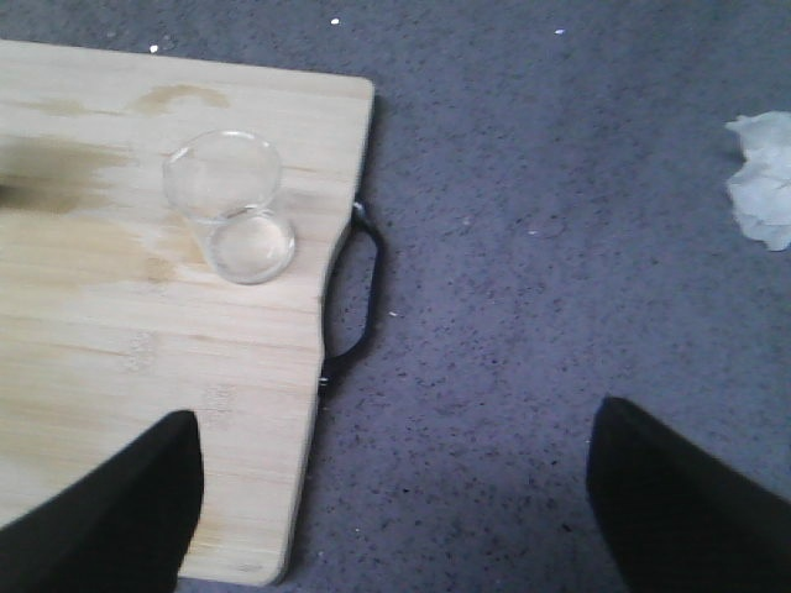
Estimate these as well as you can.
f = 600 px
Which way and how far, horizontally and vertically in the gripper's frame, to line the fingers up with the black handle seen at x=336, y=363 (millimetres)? 29 millimetres left; 67 millimetres down
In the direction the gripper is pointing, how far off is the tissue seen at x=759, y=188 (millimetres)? around 237 millimetres
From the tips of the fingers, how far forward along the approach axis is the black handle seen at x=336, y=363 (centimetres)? around 15.9 centimetres
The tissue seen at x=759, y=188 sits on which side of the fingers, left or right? right
